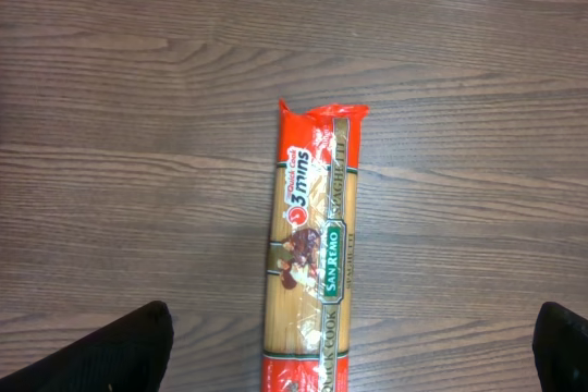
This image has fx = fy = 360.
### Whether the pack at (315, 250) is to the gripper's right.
no

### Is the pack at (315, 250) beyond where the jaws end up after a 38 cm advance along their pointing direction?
no

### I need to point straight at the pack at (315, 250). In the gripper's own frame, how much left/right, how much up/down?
3.0 cm to the left; 12.2 cm down

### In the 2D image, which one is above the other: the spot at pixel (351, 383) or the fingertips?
the fingertips

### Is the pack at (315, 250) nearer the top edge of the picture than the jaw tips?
yes

